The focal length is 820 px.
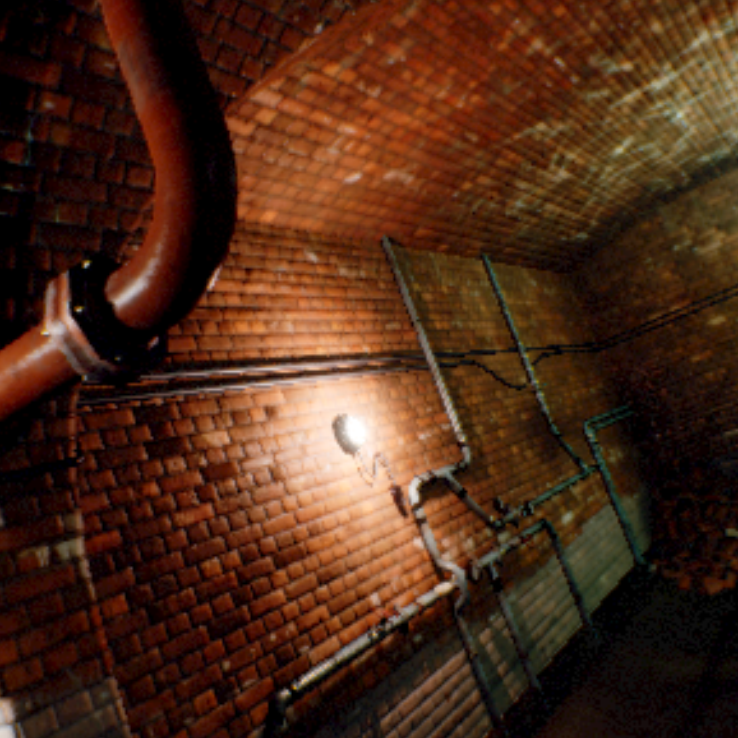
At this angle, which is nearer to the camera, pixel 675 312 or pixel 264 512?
pixel 264 512

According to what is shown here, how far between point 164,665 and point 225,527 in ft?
2.73

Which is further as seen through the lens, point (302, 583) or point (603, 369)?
point (603, 369)

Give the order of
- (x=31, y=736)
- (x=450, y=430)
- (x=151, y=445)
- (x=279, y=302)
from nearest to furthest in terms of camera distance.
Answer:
(x=31, y=736) < (x=151, y=445) < (x=279, y=302) < (x=450, y=430)

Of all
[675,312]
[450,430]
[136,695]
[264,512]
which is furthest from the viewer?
[675,312]

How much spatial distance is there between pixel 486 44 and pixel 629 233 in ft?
23.1

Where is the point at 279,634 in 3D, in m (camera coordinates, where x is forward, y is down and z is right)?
(4.16, 1.39, -0.47)

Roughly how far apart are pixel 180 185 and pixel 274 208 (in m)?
3.42

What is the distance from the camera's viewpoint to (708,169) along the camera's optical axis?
34.0 ft

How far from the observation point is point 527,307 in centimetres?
975

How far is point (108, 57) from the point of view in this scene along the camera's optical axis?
304 cm

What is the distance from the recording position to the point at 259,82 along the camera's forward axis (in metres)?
4.07

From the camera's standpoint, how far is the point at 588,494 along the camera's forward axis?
9018mm

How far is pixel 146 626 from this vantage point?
137 inches

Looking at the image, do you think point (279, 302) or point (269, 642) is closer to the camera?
point (269, 642)

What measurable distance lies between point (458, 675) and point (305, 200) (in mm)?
3389

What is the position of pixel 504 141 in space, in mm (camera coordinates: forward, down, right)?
(6628, -1772, 1054)

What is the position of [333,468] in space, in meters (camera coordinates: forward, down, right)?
(5.15, 0.65, -0.24)

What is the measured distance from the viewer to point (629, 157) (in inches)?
335

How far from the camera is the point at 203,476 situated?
164 inches

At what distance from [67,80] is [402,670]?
3.71m

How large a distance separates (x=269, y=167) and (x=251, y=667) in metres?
2.93

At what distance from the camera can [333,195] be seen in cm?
584
